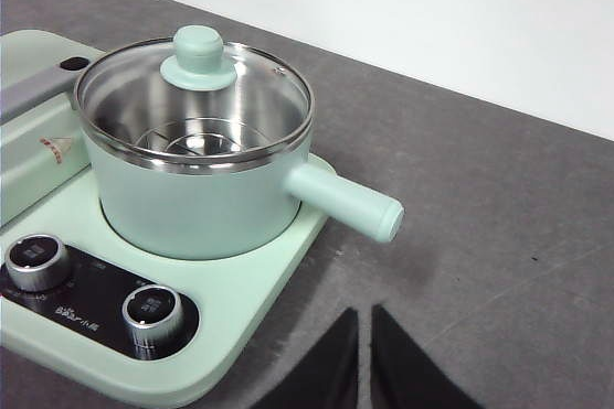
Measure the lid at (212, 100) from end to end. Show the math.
Real span ~ 15.5 cm
Endpoints: (77, 100), (313, 100)
Span in the image = 313 - 77 = 236 px
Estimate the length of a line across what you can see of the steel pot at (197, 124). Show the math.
Real span ~ 15.5 cm
Endpoints: (228, 43), (248, 250)
Span in the image = sqrt((248 - 228)**2 + (250 - 43)**2) = 208 px
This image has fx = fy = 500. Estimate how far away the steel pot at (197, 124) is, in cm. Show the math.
Depth = focal length * real span / span in the image = 500 * 15.5 / 208 = 37.3 cm
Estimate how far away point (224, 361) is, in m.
0.304
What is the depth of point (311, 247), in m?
0.453
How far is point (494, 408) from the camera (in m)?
0.367
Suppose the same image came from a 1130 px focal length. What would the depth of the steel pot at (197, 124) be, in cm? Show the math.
Depth = focal length * real span / span in the image = 1130 * 15.5 / 208 = 84.2 cm
